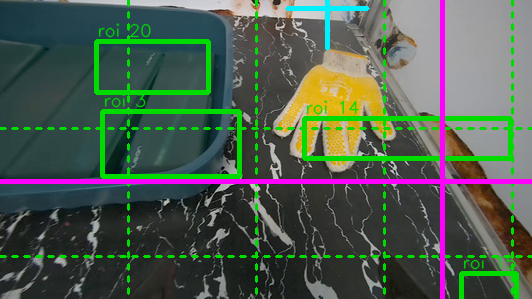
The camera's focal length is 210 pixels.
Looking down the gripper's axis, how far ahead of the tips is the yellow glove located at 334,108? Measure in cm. 22.2
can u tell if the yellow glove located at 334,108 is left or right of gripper right
